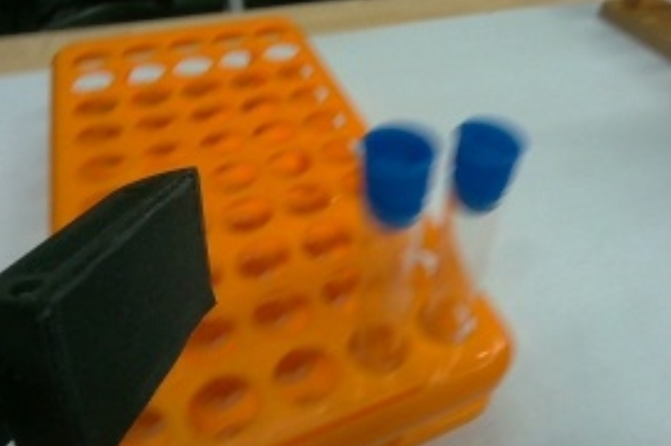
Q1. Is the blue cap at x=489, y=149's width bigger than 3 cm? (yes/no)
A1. no

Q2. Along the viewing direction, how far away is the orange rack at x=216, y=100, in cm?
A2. Approximately 24.8 cm.

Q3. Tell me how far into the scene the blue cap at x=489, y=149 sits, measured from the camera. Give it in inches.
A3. Roughly 4.8 in from the viewpoint.

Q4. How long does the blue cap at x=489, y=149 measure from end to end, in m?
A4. Around 0.022 m long.

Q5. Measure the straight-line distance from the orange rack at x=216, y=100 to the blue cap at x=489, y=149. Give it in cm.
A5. Just about 16.7 cm.

